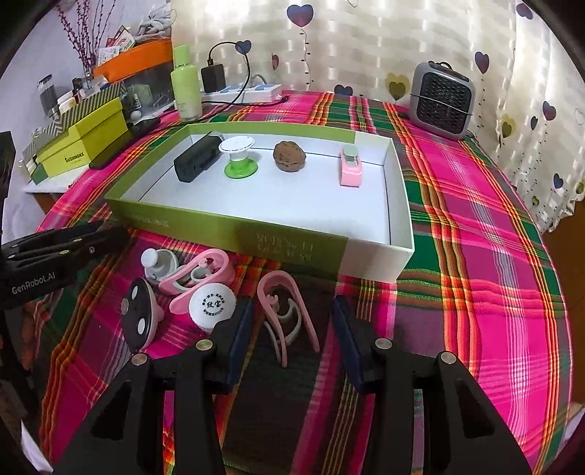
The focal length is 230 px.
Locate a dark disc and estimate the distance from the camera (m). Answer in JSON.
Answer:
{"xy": [137, 318], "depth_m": 0.102}

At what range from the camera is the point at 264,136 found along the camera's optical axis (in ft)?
0.742

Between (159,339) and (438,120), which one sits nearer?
(159,339)

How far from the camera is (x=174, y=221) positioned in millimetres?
140

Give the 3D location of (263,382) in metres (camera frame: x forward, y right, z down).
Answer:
(0.100, -0.014, 0.070)

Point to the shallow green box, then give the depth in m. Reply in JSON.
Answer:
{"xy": [227, 227], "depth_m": 0.129}

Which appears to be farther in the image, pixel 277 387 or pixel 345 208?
pixel 345 208

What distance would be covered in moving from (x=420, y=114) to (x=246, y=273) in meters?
0.384

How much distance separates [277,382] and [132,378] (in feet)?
0.234

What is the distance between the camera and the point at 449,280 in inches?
5.19

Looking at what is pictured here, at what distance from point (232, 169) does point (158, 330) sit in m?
0.158

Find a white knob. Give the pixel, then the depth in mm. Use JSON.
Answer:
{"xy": [153, 261], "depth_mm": 115}

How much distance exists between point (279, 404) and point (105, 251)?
156 millimetres

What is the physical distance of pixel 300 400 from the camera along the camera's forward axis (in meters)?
0.093

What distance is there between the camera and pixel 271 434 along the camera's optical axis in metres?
0.082

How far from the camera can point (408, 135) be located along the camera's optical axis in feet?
0.951

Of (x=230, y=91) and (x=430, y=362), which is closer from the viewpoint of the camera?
(x=430, y=362)

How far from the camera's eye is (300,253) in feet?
0.428

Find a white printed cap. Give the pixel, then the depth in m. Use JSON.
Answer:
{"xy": [212, 303], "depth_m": 0.110}

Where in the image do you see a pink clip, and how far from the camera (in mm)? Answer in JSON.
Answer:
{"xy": [287, 311], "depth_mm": 121}

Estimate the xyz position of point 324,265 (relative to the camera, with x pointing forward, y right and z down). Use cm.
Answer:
(13.3, 2.0, 1.2)

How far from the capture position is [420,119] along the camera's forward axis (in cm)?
30.1
